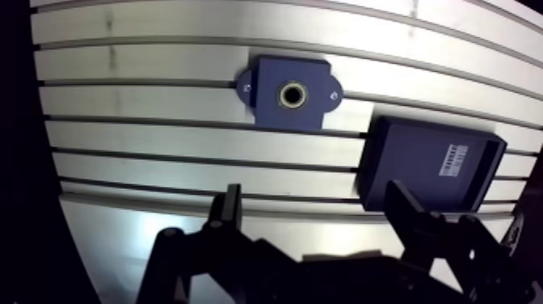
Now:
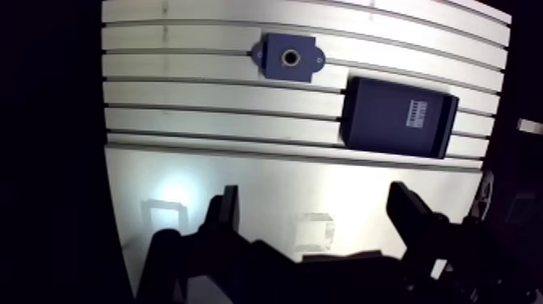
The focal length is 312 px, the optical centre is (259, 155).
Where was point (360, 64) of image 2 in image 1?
[389, 98]
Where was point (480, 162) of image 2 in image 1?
[512, 206]
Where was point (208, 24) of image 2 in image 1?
[172, 43]
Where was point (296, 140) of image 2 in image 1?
[298, 195]
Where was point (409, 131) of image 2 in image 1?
[441, 180]
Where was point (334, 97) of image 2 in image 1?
[350, 143]
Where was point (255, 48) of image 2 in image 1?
[241, 79]
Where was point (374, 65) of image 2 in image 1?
[408, 99]
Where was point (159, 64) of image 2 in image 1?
[110, 100]
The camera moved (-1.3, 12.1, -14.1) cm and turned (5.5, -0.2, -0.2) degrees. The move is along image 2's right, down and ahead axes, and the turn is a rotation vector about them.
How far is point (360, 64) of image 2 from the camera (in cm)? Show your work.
In image 1: (389, 98)
Lens distortion: too large to triangulate
Depth by eye ≈ 50.0 cm
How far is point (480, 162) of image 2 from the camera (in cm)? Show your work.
In image 1: (512, 206)
Lens distortion: too large to triangulate
Depth by eye ≈ 56.3 cm
